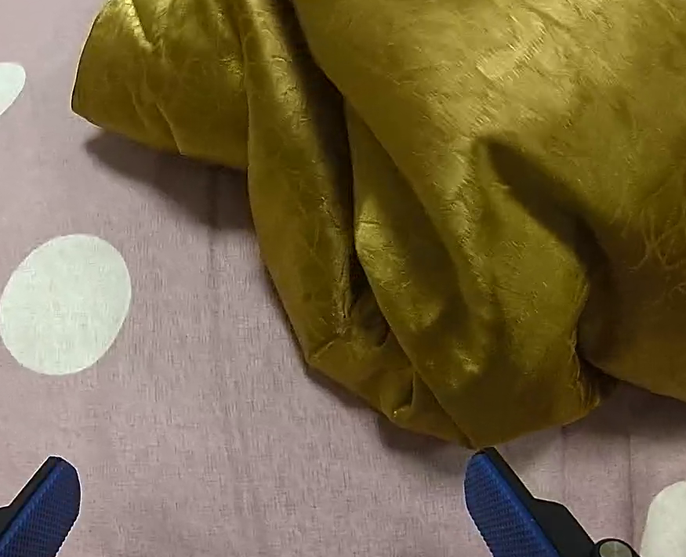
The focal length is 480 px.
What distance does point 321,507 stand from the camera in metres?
0.20

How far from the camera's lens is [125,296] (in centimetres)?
22.1

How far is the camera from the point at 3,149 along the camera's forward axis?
24.1cm

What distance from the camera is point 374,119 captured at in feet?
0.44

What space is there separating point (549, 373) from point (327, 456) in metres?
0.11

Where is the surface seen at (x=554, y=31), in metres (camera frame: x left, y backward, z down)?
(-0.061, -0.111, -0.068)

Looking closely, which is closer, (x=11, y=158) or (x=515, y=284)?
(x=515, y=284)

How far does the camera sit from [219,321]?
0.22 metres

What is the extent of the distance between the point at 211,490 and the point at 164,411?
0.139ft

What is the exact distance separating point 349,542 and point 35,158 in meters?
0.28

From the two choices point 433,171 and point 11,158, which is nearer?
point 433,171

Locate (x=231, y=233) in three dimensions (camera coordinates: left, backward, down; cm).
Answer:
(5.6, -24.1, -2.3)

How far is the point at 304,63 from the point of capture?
0.555 feet

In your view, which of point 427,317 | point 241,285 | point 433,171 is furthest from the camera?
point 241,285

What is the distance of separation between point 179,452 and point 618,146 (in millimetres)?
205

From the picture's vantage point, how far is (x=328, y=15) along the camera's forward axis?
0.14 metres

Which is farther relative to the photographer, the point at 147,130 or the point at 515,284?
the point at 147,130

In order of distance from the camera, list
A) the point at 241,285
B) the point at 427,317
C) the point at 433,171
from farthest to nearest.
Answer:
the point at 241,285, the point at 427,317, the point at 433,171

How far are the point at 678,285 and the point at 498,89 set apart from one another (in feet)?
0.29

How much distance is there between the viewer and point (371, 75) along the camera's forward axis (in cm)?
13.1

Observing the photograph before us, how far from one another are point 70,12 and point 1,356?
0.894 ft

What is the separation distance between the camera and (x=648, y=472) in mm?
217

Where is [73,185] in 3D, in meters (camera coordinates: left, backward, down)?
(0.150, -0.239, -0.056)
